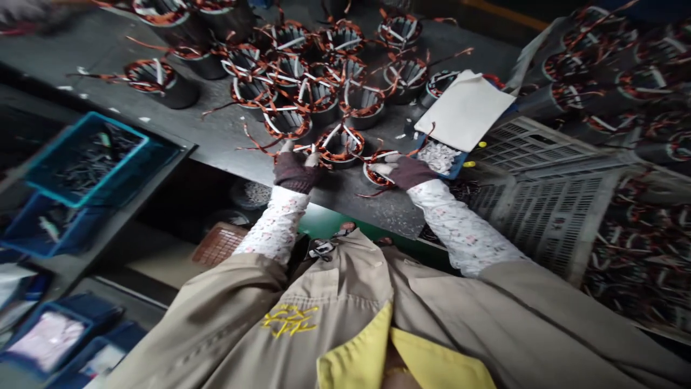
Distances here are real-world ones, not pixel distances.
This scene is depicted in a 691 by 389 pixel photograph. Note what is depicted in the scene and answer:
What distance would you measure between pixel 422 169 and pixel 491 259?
218mm

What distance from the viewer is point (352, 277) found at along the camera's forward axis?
25.1cm

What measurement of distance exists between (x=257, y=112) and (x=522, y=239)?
122.2 centimetres

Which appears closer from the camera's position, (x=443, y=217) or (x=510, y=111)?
(x=443, y=217)

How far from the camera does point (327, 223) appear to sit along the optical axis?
1370 millimetres

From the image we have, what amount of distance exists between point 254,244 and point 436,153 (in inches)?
22.27

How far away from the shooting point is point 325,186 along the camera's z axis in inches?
20.68

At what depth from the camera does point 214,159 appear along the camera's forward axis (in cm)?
52.9

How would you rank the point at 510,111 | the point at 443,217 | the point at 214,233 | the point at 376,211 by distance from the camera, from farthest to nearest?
the point at 214,233 → the point at 510,111 → the point at 376,211 → the point at 443,217

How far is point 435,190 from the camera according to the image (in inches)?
12.09

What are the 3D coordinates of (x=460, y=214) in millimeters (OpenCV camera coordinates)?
(200, 43, 289)

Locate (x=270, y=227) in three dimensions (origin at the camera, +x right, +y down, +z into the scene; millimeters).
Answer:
(-129, 75, 299)

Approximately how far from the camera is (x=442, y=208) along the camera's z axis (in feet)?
0.981

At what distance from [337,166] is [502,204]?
925 mm

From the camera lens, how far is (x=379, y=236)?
121.0cm

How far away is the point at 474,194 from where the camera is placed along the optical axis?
3.510ft

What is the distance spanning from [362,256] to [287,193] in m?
0.221

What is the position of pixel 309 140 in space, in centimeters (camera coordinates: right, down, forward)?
(-10.6, -23.1, 53.4)

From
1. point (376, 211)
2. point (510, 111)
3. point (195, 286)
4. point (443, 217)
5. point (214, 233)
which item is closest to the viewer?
point (195, 286)

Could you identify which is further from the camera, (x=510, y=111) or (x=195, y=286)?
(x=510, y=111)

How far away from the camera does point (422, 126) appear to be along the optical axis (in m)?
0.472

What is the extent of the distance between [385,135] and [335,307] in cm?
58.2

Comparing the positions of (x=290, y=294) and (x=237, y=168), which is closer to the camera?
(x=290, y=294)
